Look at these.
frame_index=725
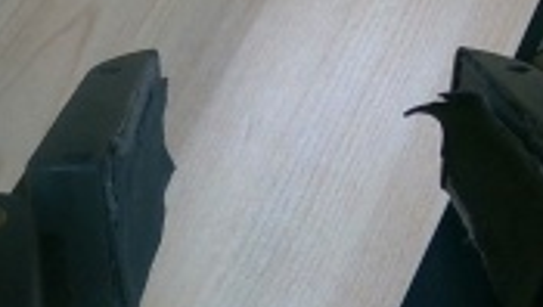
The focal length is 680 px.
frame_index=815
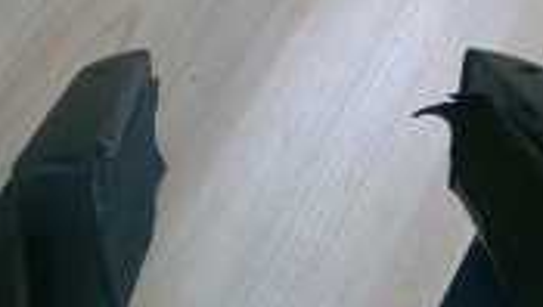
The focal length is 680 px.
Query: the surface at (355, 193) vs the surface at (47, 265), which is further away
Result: The surface at (355, 193) sits farther back.
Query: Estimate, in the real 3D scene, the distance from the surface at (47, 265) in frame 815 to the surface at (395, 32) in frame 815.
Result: My estimate is 0.152 m.
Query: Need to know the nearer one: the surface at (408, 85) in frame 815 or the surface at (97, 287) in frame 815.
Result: The surface at (97, 287) in frame 815 is closer.
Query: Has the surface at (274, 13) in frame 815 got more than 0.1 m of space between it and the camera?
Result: Yes
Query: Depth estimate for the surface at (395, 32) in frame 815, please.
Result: It's 0.208 m away.
